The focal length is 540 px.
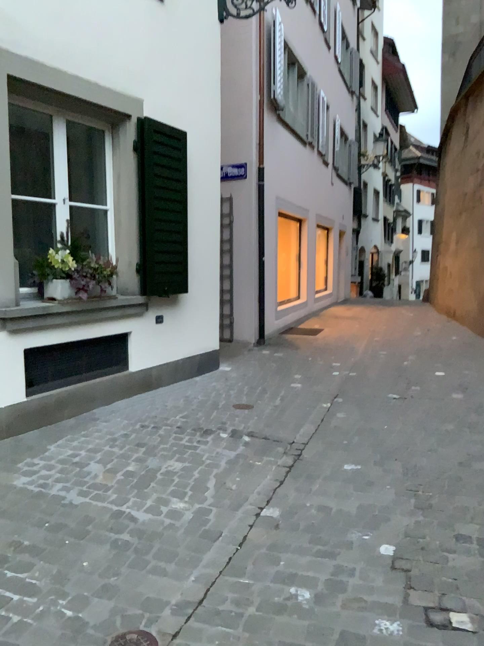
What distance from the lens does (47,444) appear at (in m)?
3.43

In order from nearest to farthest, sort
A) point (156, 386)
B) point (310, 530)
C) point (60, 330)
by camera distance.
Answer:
point (310, 530) < point (60, 330) < point (156, 386)

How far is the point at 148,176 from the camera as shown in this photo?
15.3 feet

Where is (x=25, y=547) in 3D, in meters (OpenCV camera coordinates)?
(-0.93, 1.00, 2.31)

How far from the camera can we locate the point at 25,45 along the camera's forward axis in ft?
11.6

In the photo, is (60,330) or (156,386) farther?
(156,386)

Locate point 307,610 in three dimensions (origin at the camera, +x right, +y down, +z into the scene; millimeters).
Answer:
(244, 1081, 1968)

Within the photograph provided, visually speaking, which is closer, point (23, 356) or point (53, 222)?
point (23, 356)

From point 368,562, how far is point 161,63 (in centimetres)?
431

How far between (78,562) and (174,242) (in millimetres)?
3249

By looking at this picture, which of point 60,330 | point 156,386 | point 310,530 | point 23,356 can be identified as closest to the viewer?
point 310,530

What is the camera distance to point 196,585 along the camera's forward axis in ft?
6.98

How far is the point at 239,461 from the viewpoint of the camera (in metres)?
3.31

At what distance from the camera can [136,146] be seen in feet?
15.0

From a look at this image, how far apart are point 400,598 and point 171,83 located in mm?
4467

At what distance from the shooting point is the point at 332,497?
2846 mm

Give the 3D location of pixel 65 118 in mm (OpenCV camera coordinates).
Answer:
(-1357, -1525, 4145)

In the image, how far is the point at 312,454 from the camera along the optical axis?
344cm

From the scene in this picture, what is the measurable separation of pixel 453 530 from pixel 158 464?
1.65 metres

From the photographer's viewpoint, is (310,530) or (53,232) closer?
(310,530)

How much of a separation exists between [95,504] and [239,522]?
0.73 m

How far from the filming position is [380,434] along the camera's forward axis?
3.74 metres

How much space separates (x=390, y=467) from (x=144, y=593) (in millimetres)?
1698
